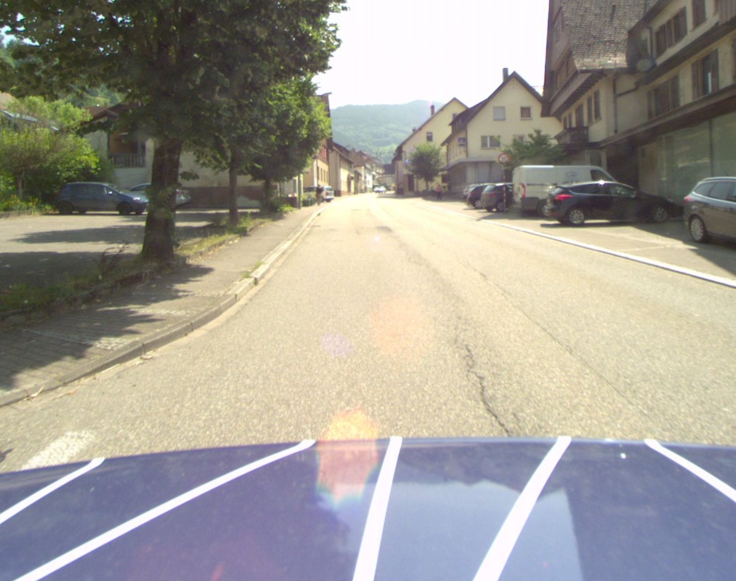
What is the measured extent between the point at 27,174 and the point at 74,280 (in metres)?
18.9

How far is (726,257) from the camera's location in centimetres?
957

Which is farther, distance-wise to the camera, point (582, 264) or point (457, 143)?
point (457, 143)

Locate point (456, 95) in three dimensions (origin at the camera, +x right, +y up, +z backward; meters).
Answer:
(12.29, 26.46, -63.53)

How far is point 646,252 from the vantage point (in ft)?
34.6

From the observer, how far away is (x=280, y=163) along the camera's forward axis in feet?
78.3

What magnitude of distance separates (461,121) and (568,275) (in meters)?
45.7

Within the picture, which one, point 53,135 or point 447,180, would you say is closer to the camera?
point 53,135

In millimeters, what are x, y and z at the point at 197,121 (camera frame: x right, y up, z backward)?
(-2584, 2597, -7422)

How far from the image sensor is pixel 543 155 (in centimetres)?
2181

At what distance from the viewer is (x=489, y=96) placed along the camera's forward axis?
4397 centimetres

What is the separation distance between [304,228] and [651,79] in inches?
678

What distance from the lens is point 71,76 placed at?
7222 mm

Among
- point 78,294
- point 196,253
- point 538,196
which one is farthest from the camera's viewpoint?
point 538,196

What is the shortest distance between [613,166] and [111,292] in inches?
891

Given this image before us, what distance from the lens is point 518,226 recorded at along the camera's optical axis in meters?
17.6

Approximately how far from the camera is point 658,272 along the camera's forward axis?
8.65 metres

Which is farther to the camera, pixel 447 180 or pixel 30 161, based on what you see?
pixel 447 180

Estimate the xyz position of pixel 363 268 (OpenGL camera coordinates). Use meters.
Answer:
(-0.05, 0.49, -10.11)

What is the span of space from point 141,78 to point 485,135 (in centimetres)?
4254

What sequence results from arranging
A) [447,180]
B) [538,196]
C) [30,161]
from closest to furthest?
[538,196] → [30,161] → [447,180]

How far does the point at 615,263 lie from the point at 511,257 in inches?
81.3

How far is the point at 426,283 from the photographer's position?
27.4ft
